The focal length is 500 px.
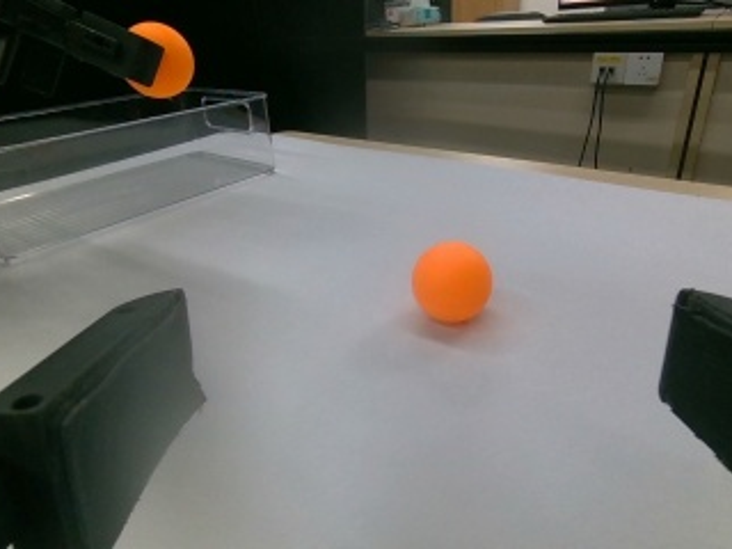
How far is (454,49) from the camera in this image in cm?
165.0

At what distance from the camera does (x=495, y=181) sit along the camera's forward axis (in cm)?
43.2

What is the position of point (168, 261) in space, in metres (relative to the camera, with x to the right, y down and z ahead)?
(-0.134, -0.009, 0.342)

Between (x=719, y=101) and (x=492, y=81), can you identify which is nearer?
(x=719, y=101)

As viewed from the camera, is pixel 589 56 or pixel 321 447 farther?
pixel 589 56

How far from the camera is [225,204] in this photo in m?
0.434

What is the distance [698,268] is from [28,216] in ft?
1.432

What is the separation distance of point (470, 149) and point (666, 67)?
642mm

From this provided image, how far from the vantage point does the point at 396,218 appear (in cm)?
37.7

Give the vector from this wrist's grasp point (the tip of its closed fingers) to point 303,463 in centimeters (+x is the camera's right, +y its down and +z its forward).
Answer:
(-3.5, 6.3, 7.0)

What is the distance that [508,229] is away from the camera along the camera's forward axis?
0.345 meters

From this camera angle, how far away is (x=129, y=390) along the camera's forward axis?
0.070 m

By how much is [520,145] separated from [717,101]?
1.802ft

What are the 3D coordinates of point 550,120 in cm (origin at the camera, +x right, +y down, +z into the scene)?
(58.0, -48.6, 154.2)

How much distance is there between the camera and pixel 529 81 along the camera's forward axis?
1535mm

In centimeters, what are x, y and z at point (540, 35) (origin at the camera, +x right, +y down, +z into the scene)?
(52.3, -71.3, 145.9)

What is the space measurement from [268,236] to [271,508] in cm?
23.0

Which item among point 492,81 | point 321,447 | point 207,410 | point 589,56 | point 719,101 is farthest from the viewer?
point 492,81

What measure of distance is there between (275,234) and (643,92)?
1.389m

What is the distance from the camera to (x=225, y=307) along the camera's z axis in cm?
28.3

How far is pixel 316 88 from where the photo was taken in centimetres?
119.5

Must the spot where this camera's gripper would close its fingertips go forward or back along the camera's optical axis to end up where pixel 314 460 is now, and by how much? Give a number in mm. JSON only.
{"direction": "forward", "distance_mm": 70}

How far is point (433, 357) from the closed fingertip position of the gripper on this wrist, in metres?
0.122

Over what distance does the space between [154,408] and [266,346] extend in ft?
0.564

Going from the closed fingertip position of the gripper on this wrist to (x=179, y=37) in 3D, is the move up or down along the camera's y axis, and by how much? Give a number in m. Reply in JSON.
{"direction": "up", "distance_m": 0.138}

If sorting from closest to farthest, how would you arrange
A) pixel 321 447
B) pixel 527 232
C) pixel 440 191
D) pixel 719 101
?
pixel 321 447 → pixel 527 232 → pixel 440 191 → pixel 719 101
